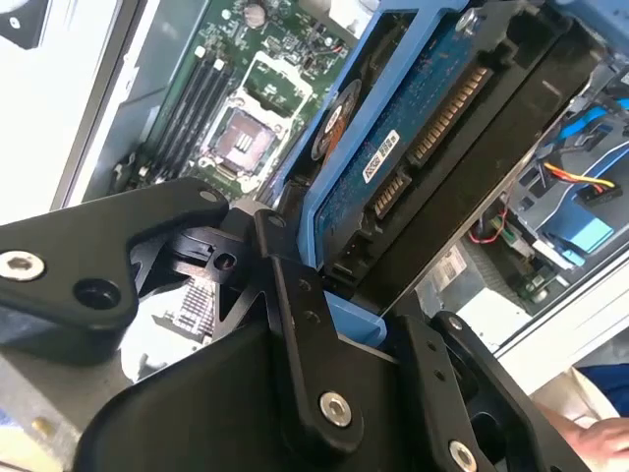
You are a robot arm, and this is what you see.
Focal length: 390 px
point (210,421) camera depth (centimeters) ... 6.2
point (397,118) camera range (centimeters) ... 10.7
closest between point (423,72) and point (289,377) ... point (289,377)
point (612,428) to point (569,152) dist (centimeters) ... 58.5
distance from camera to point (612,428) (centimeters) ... 64.8
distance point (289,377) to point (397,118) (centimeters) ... 7.4
